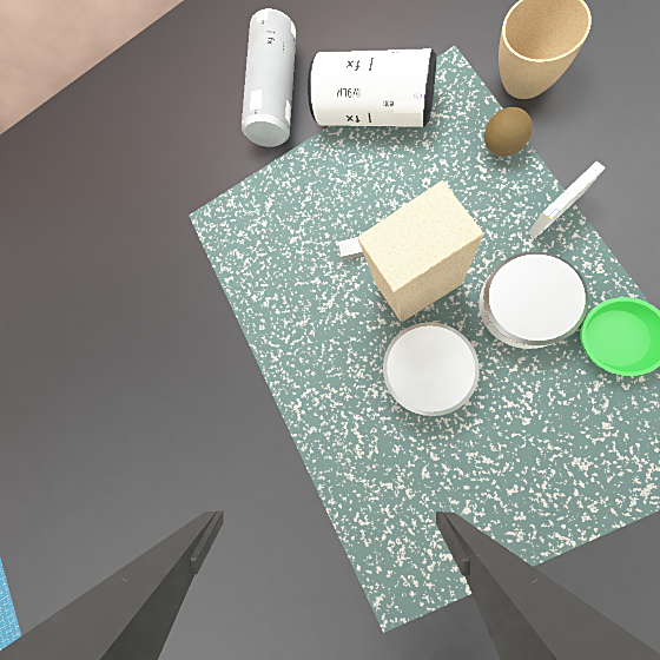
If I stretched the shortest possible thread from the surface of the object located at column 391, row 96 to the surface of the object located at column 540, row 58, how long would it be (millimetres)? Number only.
57

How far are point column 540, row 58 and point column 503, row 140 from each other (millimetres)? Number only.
118

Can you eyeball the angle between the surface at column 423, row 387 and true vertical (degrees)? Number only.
90

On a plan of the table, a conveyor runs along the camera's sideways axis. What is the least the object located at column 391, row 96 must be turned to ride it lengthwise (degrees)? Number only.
10

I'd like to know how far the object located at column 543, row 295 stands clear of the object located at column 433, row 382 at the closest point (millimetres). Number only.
25

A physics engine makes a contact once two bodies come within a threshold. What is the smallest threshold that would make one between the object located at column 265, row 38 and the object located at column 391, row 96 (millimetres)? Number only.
28

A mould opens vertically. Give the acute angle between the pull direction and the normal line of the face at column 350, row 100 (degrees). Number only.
55

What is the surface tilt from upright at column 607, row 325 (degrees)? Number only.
90

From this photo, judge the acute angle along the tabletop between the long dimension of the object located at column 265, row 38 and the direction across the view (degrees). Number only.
87

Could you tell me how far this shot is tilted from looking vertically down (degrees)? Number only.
15

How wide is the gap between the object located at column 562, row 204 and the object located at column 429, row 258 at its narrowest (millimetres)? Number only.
79

